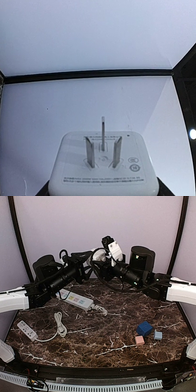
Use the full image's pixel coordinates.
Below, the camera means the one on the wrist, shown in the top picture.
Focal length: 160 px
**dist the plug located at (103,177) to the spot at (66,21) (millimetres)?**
554 millimetres

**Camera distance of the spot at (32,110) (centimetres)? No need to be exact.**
76 centimetres

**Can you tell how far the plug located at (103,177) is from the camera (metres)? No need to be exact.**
0.08 metres

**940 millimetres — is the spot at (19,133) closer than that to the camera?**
Yes

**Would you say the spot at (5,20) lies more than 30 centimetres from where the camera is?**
Yes

